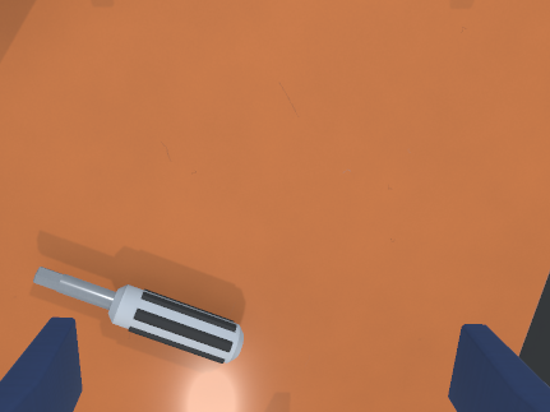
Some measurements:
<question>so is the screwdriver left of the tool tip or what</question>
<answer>yes</answer>
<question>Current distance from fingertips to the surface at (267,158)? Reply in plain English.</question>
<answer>The distance from the fingertips to the surface at (267,158) is 8.3 centimetres.</answer>
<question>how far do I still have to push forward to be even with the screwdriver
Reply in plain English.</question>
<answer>Projected onto the approach axis, the distance from the fingertips to the screwdriver comes to 5.8 centimetres.</answer>
